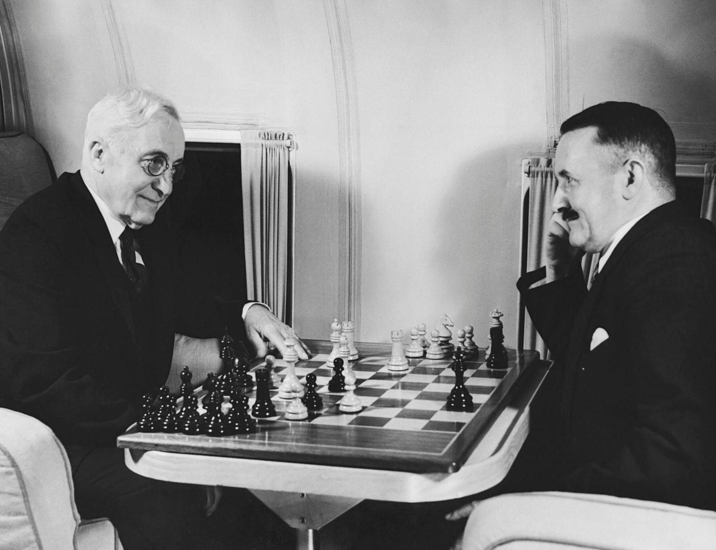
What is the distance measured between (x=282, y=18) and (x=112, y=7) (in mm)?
1039

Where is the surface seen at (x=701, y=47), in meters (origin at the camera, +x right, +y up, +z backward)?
(1.79, 1.18, -3.87)

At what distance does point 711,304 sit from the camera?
1820 mm

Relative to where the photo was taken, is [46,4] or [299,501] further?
[46,4]

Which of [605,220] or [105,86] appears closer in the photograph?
[605,220]

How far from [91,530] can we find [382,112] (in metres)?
2.90

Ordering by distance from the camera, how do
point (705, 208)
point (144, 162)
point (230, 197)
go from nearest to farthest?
point (144, 162) → point (705, 208) → point (230, 197)

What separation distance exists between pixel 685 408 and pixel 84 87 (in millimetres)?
4054

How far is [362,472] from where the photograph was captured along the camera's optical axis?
180 cm

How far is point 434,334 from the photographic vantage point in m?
3.11

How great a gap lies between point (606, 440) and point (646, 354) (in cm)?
37

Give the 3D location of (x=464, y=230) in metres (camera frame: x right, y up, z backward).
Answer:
(0.62, 0.26, -4.34)

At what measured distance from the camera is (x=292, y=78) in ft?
14.5

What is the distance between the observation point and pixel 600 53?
4.00 metres

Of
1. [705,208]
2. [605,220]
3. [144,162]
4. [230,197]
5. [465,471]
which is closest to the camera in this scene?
[465,471]

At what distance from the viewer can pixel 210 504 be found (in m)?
2.53

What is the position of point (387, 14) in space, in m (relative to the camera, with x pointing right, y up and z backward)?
(0.17, 1.48, -4.24)

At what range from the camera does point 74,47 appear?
179 inches

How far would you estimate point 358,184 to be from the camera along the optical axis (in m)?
4.46

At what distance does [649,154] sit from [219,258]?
9.85 feet

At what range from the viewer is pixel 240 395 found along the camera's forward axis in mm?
2096

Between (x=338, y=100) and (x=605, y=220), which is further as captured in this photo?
(x=338, y=100)

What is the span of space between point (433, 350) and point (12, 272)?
162cm
